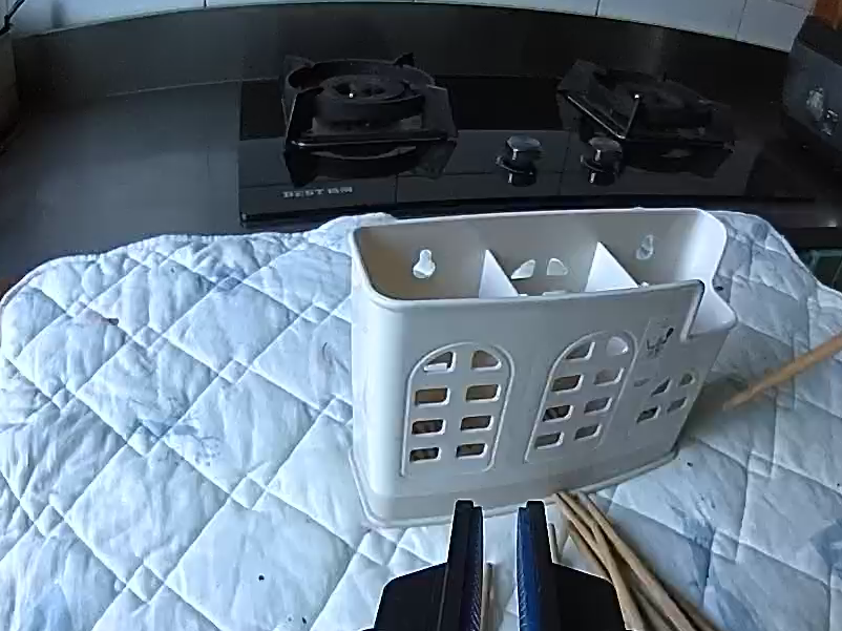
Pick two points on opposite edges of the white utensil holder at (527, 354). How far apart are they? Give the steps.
True span ≈ 14.4 cm
Opposite edges: (531, 213), (550, 492)
Apparent span = √((550 − 531)² + (492 − 213)²) = 280 px
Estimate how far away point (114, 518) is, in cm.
29.1
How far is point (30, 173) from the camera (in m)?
0.59
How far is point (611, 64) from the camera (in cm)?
105.3
